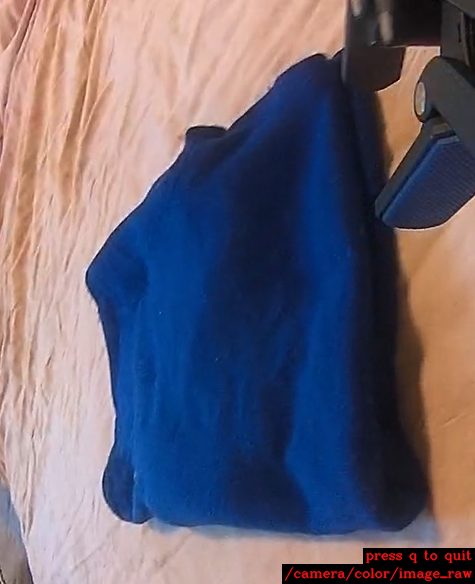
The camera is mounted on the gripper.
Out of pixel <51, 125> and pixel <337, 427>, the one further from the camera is pixel <51, 125>.
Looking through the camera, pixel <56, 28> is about 75.8 cm away.
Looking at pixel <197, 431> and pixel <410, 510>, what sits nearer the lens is pixel <410, 510>.
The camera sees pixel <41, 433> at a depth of 70.3 cm.
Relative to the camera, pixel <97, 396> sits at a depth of 53.5 cm.
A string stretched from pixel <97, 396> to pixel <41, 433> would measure 21.4 cm.
